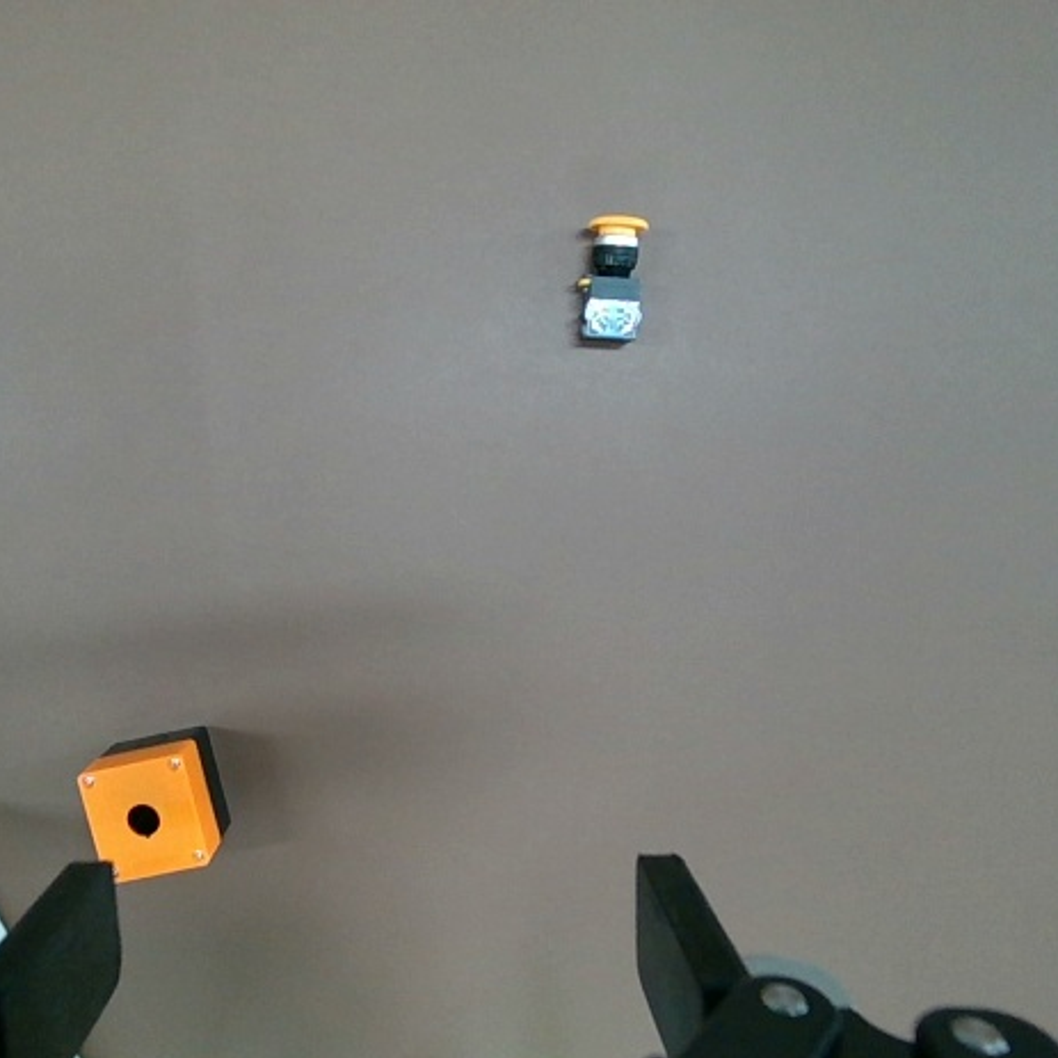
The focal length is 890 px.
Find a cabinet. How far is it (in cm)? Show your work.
Pixel: (156, 803)
Endpoints: (88, 824), (220, 793)
Size in the image = √((220 - 88)² + (824 - 793)²) = 136 px
Real size ≈ 8.5 cm
Depth = focal length · real size / size in the image = 890 · 8.5 / 136 = 55.6 cm
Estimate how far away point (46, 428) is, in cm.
60.9
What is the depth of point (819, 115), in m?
0.58
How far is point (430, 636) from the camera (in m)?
0.62
